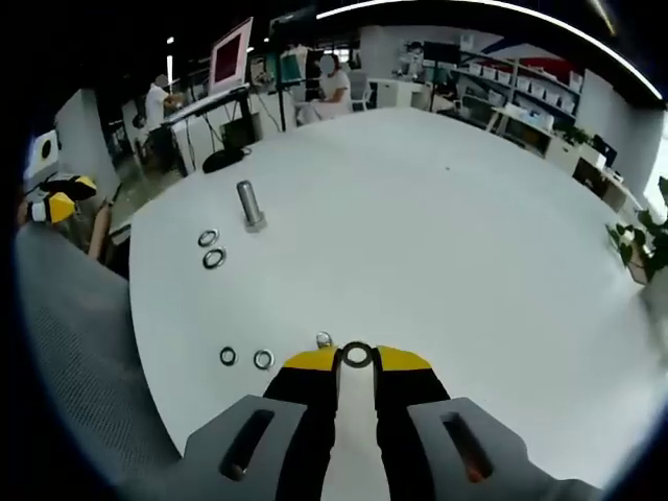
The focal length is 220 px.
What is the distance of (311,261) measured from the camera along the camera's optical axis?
0.800 feet

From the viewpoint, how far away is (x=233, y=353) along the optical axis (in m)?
0.167

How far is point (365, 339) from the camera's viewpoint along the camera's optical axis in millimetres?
182

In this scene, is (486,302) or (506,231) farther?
(506,231)

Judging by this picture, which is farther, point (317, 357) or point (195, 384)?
point (195, 384)

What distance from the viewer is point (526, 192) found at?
0.368m

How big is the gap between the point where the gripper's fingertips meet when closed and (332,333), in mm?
67

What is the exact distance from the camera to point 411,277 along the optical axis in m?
0.227

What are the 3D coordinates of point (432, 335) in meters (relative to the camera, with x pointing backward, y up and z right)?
(-0.181, -0.078, 0.076)

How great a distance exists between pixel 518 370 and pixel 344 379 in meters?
0.169

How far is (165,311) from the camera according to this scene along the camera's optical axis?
0.191 metres

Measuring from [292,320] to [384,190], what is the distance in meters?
0.246

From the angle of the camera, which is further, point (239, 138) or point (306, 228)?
point (239, 138)

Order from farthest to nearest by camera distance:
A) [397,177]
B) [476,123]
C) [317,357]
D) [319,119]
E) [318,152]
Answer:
1. [476,123]
2. [319,119]
3. [318,152]
4. [397,177]
5. [317,357]

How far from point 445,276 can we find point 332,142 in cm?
43.4

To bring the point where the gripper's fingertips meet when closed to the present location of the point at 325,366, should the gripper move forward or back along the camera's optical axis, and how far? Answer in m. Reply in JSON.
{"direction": "back", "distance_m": 0.044}

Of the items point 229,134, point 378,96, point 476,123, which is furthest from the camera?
point 476,123

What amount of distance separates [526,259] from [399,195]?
0.719ft

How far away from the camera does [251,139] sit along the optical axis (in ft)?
2.564

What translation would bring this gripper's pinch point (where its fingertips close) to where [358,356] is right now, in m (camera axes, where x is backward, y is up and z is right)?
(-0.039, -0.032, -0.003)

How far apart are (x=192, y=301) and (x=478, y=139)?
2.888 ft

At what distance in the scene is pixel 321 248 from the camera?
0.844 feet

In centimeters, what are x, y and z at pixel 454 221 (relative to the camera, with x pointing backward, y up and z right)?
(-29.0, 4.0, 15.1)

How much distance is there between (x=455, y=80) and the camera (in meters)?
3.743

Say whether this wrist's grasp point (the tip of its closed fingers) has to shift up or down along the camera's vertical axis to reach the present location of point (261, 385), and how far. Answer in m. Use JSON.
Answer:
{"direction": "down", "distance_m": 0.059}

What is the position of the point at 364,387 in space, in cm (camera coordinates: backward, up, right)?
(-15.2, -11.0, 1.3)

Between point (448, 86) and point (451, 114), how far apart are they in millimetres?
648
